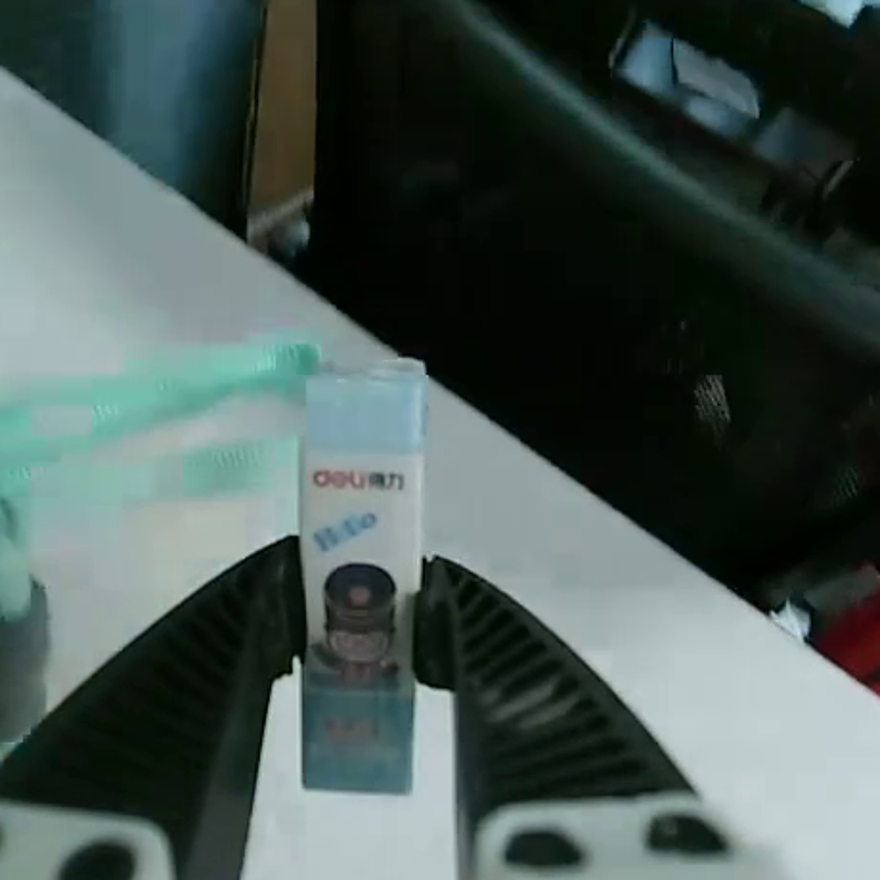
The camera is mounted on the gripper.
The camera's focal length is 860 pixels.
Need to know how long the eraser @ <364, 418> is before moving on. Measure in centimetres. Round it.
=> 7 cm.
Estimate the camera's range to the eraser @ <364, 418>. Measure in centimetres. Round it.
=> 13 cm.
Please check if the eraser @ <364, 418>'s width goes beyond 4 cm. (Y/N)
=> N.
